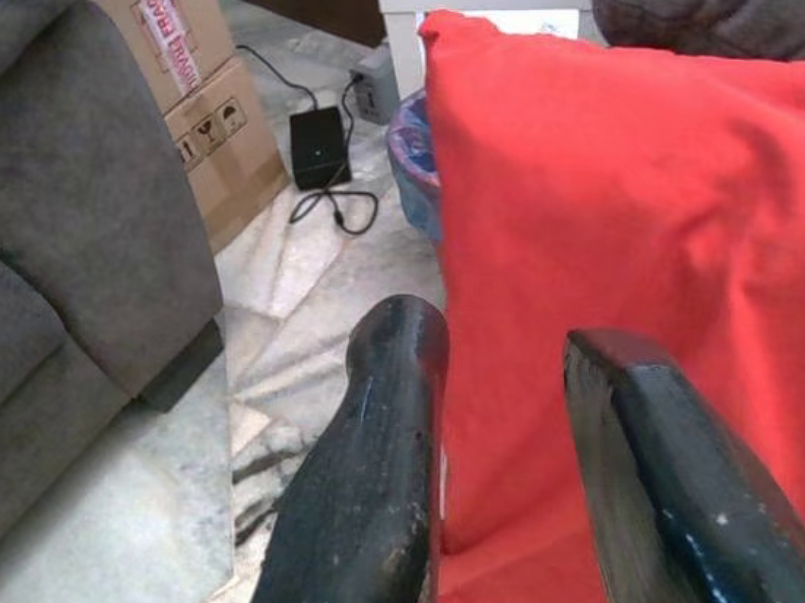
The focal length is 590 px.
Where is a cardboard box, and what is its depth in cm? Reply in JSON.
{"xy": [219, 130], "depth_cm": 88.5}
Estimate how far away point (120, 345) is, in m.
0.645
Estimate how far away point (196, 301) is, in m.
0.723
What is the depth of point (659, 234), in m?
0.287
